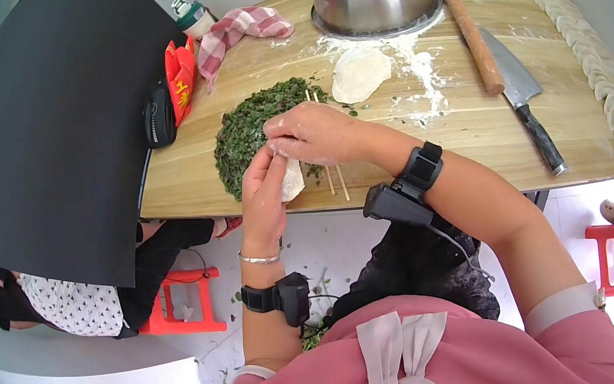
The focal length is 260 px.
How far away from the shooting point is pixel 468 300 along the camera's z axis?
0.35 metres

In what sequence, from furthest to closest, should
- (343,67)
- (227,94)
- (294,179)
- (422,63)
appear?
1. (227,94)
2. (343,67)
3. (422,63)
4. (294,179)

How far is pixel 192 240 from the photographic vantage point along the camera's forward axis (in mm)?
943

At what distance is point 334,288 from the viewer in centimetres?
102.8

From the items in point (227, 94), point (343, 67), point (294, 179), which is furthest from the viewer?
point (227, 94)

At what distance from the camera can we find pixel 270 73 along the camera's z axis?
18.86 inches

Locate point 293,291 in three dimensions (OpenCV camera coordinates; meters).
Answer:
(-0.018, 0.122, 0.300)

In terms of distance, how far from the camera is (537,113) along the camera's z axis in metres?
0.25

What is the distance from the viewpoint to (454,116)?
0.32m

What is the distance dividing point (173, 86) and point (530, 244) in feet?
2.10

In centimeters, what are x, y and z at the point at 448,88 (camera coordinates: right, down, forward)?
(21.4, -16.0, 32.9)

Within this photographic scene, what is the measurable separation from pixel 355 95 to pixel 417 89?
9.9 centimetres

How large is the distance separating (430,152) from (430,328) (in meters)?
0.19

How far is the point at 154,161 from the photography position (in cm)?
56.3

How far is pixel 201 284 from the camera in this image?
1107 millimetres

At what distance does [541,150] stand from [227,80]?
2.000 ft

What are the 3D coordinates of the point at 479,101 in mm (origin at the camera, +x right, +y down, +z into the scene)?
(254, -135, 303)

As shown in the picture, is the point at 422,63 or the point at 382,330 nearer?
the point at 382,330

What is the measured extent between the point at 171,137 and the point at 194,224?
506 mm

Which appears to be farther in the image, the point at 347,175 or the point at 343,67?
the point at 343,67

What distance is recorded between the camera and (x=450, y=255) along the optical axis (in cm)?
39.1

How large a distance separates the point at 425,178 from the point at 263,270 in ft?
0.74

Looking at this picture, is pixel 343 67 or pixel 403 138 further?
pixel 343 67
